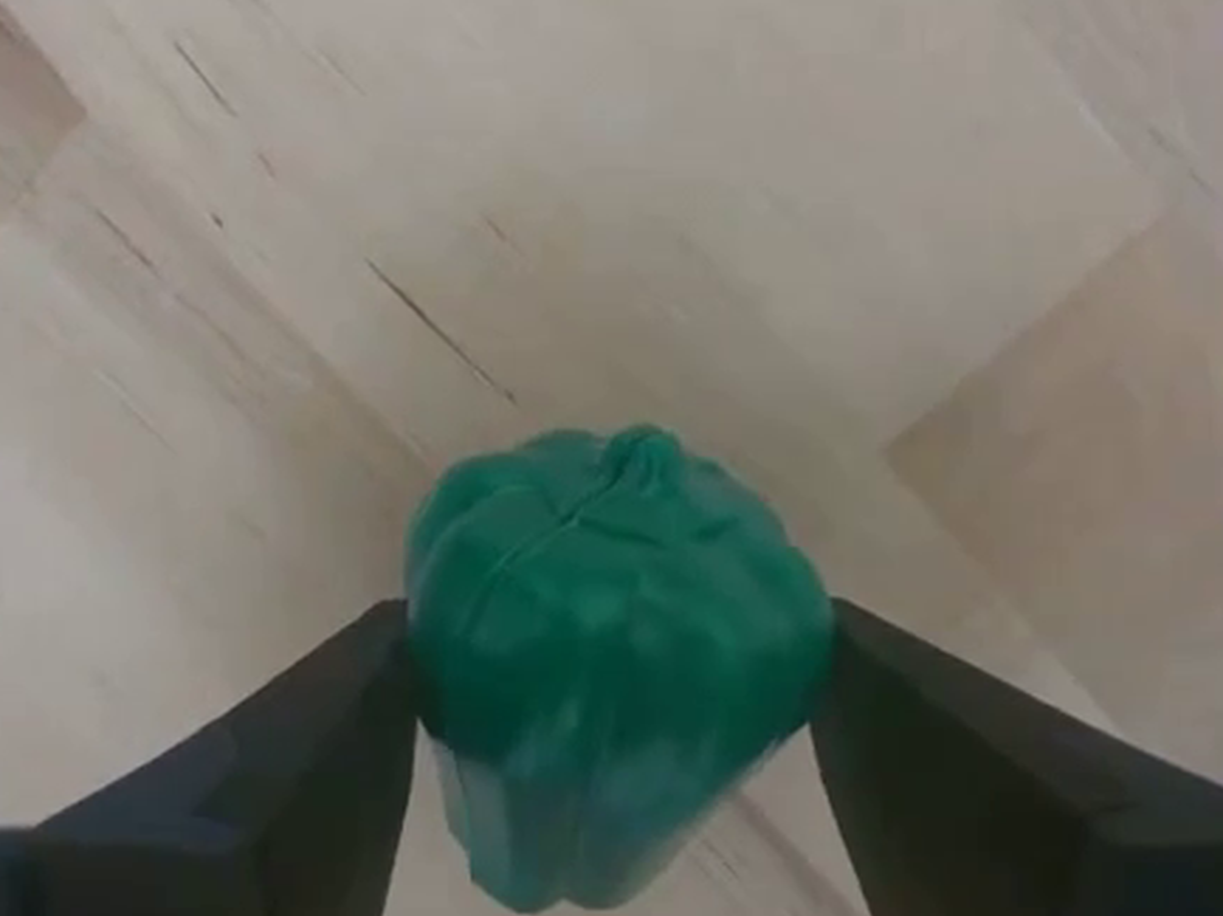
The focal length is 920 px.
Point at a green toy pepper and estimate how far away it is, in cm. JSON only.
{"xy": [615, 598], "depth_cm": 8.4}
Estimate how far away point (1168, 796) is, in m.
0.06
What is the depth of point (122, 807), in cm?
6.0
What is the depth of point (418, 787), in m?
0.14
